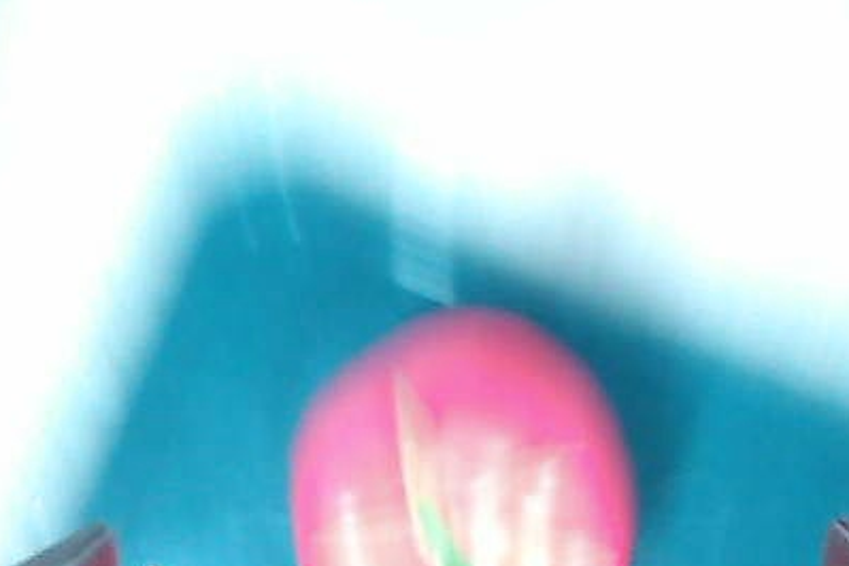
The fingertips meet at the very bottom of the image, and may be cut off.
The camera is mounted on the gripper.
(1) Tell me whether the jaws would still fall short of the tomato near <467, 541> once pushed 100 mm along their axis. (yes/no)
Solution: No
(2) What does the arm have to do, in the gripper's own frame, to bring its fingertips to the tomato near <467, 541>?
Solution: Left by 1 mm, down by 40 mm and forward by 62 mm
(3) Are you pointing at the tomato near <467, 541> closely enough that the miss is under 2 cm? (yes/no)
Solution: No
